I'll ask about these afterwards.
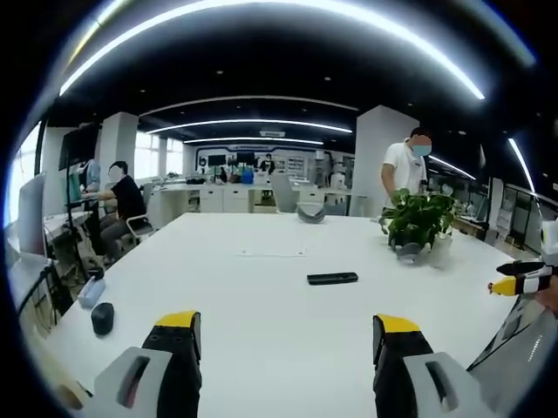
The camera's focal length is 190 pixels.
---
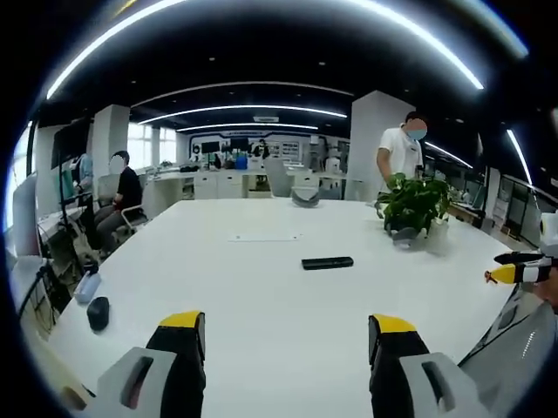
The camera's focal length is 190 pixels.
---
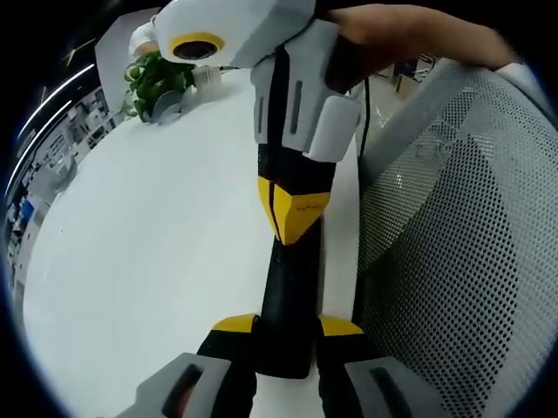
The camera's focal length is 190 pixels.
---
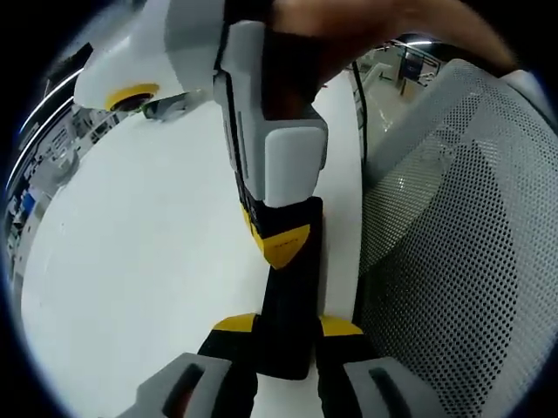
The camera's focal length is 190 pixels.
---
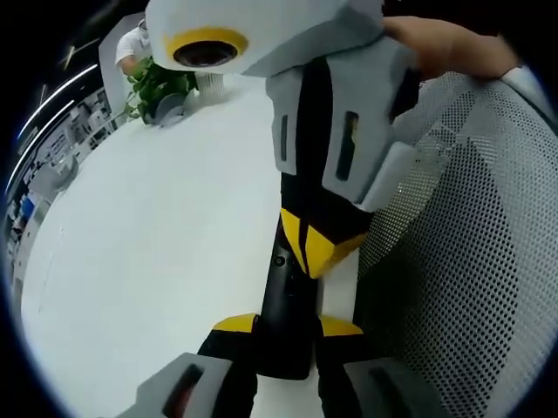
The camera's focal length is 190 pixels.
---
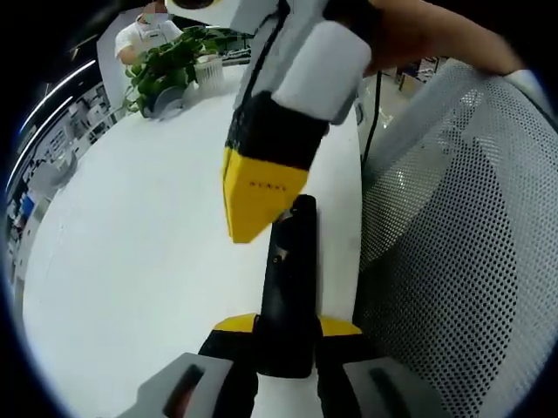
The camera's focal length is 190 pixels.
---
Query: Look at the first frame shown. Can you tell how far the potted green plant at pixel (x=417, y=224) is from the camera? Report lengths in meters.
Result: around 0.64 m
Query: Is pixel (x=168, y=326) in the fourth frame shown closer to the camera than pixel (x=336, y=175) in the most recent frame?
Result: yes
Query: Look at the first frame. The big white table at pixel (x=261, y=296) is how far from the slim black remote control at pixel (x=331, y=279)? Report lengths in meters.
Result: around 0.20 m
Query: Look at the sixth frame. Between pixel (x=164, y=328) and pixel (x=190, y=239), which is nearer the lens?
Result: pixel (x=164, y=328)
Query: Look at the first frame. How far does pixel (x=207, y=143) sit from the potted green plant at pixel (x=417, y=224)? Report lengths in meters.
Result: around 5.60 m
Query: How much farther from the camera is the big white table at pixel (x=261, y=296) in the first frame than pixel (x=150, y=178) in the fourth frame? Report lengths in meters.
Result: 0.20 m
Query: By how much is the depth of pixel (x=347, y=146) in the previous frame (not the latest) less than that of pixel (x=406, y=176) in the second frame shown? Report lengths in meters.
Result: 1.31 m
